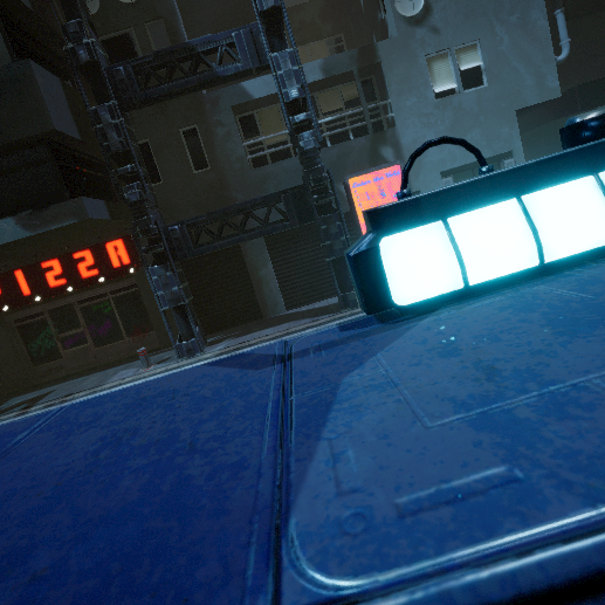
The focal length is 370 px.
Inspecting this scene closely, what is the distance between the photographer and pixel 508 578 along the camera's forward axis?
42 centimetres

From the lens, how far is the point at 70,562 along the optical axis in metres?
0.65

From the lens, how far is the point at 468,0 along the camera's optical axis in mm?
10608

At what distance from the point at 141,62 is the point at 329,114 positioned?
5696 mm

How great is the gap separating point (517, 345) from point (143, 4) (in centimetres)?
1375

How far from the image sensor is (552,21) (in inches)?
516

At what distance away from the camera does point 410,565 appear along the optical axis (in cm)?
46

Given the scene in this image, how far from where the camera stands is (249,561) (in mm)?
540

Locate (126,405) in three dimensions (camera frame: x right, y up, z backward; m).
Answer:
(-0.63, -0.37, -1.37)

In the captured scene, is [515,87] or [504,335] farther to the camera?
[515,87]

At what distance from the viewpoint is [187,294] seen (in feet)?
34.0

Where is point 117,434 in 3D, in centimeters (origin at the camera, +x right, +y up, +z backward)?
(-54, -39, -113)

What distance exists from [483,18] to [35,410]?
16622 mm

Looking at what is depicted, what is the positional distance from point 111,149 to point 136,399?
9.57 metres

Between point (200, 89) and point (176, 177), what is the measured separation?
9.11 feet

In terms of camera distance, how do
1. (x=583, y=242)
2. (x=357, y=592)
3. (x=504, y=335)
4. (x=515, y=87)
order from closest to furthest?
(x=357, y=592)
(x=504, y=335)
(x=583, y=242)
(x=515, y=87)

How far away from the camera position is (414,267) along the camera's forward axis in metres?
1.32

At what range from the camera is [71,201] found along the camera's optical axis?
8462 millimetres

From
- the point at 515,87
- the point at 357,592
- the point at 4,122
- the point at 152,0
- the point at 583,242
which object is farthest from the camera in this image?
the point at 515,87

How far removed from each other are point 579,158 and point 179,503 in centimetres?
164

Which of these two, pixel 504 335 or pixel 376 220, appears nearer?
pixel 504 335

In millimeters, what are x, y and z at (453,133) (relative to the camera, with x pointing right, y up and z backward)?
(4670, 5218, -11286)
